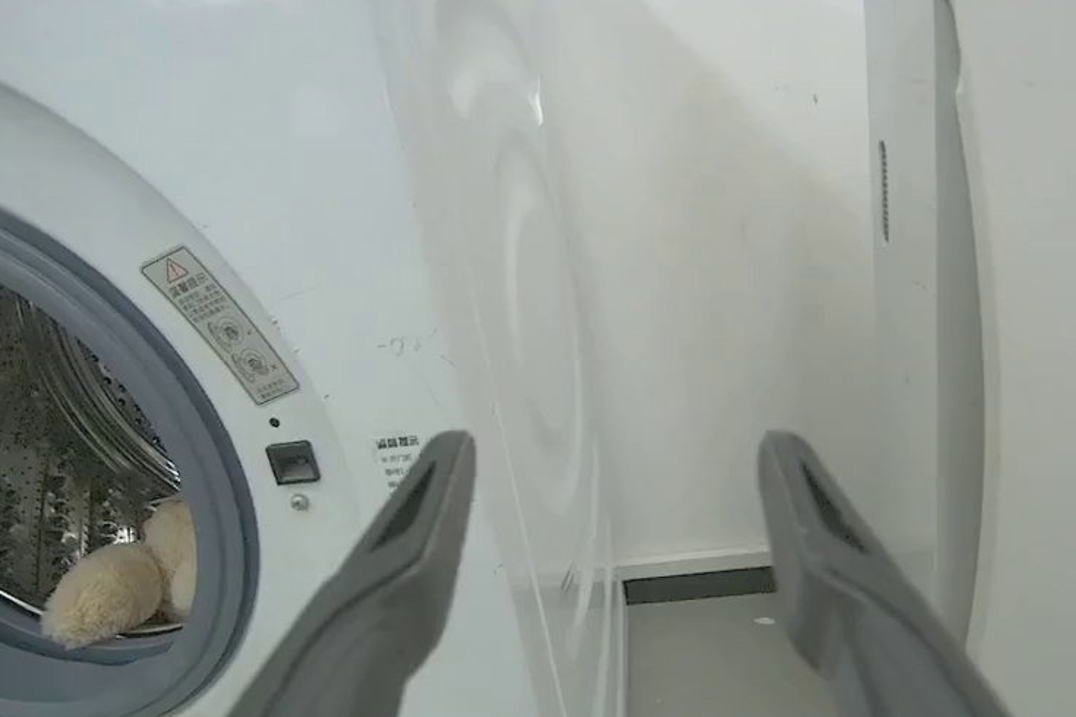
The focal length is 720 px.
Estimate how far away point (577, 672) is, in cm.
51.6
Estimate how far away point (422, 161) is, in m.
0.296
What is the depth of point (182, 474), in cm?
36.0
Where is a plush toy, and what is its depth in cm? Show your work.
Location: (110, 591)
Endpoints: (82, 560), (119, 633)
Size in the image = sqrt((119 - 82)^2 + (633 - 560)^2) = 82 px
True size: about 5.9 cm
Depth = focal length * true size / size in the image = 720 * 5.9 / 82 = 51.8 cm
